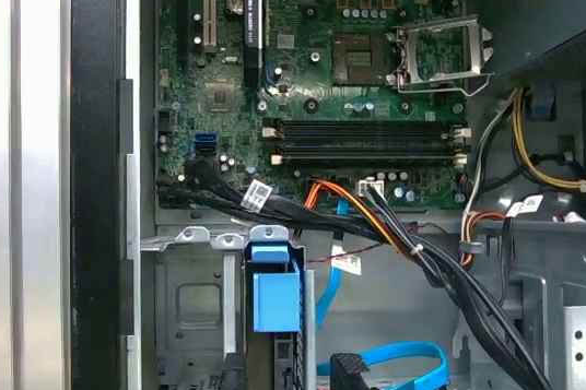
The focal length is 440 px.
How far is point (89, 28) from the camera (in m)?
0.18
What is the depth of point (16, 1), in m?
0.35
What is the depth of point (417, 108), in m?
0.34
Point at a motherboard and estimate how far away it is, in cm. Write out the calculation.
Pixel: (315, 58)
Edges: (159, 74), (480, 74)
Size in the image = 480 - 159 = 321 px
Real size ~ 24.1 cm
Distance from the camera = focal length * real size / size in the image = 440 * 24.1 / 321 = 33.0 cm
